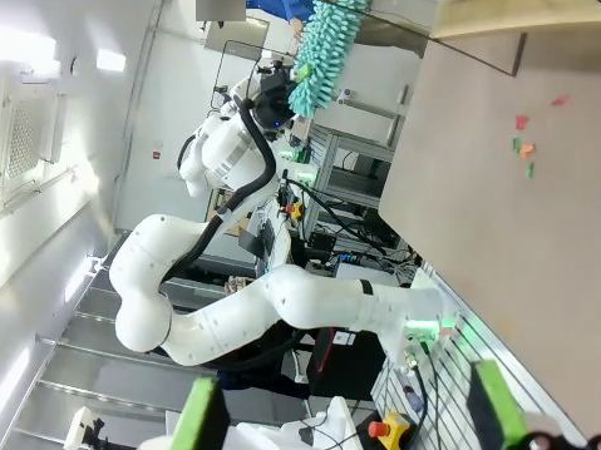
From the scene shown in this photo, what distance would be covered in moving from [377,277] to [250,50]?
4004 mm

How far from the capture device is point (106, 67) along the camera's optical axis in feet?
12.720

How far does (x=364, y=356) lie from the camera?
7.345ft

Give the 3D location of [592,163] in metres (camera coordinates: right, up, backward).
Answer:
(0.357, 0.079, -0.476)

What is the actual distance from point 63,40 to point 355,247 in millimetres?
2467

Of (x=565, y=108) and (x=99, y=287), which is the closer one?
(x=565, y=108)

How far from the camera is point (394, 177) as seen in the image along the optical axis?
1.060 metres

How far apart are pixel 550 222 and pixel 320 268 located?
6.792 feet

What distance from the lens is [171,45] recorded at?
525.8 centimetres

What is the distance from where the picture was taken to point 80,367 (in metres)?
3.419

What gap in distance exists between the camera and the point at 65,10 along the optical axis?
264.5cm

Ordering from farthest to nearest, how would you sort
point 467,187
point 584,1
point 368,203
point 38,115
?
1. point 38,115
2. point 368,203
3. point 467,187
4. point 584,1

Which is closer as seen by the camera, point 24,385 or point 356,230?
point 356,230

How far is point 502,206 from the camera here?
0.645 meters

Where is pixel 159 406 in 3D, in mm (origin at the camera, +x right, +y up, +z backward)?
(-1136, -1467, -3375)

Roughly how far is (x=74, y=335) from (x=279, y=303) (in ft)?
12.098

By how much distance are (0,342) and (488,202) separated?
10.570 feet

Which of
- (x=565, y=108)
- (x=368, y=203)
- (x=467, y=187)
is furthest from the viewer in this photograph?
(x=368, y=203)

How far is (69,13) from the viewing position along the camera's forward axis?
273.9 cm

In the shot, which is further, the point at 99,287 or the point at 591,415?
the point at 99,287

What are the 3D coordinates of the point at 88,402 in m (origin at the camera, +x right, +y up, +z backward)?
(-1.644, -1.369, -3.092)

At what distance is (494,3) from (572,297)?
1.182 ft

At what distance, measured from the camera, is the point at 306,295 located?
0.853 m
